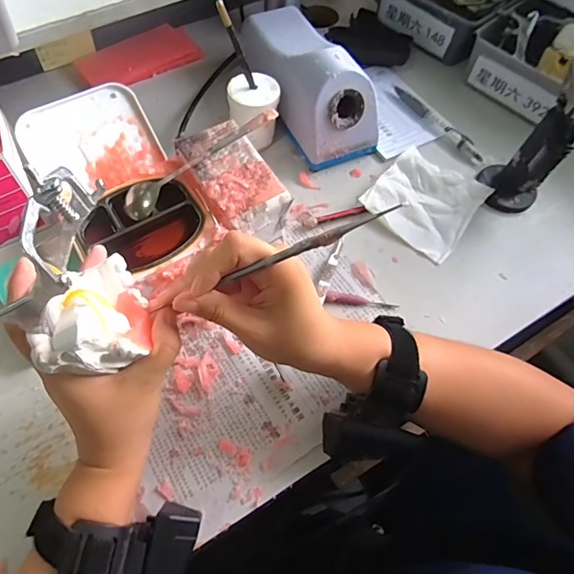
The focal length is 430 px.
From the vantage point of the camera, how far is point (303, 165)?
492 mm

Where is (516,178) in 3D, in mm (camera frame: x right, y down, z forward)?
(228, -110, 461)

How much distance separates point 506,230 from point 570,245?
6.3cm

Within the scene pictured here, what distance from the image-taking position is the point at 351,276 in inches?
17.21

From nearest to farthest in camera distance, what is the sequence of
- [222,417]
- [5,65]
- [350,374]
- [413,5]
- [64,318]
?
[64,318] < [350,374] < [222,417] < [5,65] < [413,5]

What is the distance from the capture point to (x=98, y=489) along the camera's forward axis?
0.867ft

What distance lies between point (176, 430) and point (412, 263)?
0.903 ft

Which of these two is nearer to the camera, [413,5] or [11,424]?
[11,424]

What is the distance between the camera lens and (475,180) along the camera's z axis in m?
0.496

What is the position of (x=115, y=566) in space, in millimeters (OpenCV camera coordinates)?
(-104, 167, 262)

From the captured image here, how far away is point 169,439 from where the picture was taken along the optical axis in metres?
0.348

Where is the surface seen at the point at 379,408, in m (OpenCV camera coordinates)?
(0.064, 0.086, 0.326)

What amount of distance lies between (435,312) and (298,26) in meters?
0.376

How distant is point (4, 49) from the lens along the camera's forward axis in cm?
34.3

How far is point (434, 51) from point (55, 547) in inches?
26.83

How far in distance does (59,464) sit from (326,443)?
0.681 ft

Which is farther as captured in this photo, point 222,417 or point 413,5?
point 413,5

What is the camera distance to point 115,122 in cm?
42.7

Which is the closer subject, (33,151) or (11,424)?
(11,424)

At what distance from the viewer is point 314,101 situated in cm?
44.9

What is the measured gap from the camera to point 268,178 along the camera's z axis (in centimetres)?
40.3

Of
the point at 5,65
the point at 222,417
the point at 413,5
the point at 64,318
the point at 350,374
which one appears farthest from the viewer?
the point at 413,5

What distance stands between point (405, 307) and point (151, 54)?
46.8 centimetres
